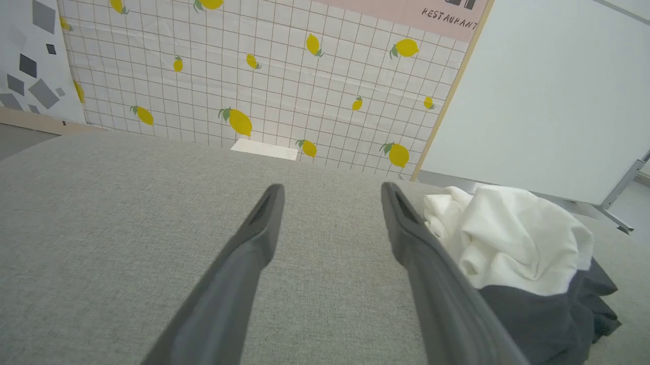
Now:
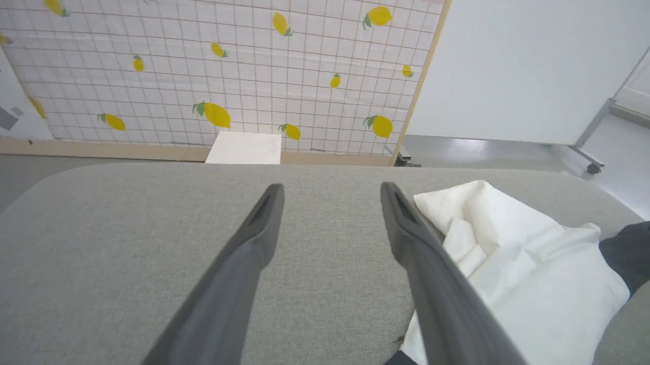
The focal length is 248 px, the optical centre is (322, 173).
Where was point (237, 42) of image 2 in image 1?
[271, 56]
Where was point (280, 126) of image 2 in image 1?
[298, 142]
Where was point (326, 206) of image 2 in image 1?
[330, 195]
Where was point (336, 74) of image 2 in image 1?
[359, 97]
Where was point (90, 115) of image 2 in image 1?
[124, 105]
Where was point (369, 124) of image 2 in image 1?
[386, 151]
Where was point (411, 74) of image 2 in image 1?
[432, 106]
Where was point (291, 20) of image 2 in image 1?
[323, 42]
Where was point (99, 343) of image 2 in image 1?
[60, 269]
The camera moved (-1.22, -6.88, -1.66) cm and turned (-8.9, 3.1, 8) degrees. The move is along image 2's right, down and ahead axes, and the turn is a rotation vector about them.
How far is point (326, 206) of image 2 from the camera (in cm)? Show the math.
Same point in image 1: (330, 195)
Lens distortion: small
Corrected for the turn = (330, 195) rotated by (8.9, -3.1, -8) degrees = (317, 156)
Parallax in y = 156 - 206 = -50 px
Pixels from centre = 156 - 173 = -17 px
Depth = (focal length * move down - pixels from centre * move ahead) / parallax = (248 * (-6.88) - (-17) * (-1.66)) / (-50) = (-1706.24 - 28.22) / (-50) = -1734.46 / (-50) = 34.7 cm
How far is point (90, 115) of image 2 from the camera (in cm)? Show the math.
Same point in image 1: (124, 105)
Lens distortion: too large to triangulate
Estimated depth ~ 78.8 cm
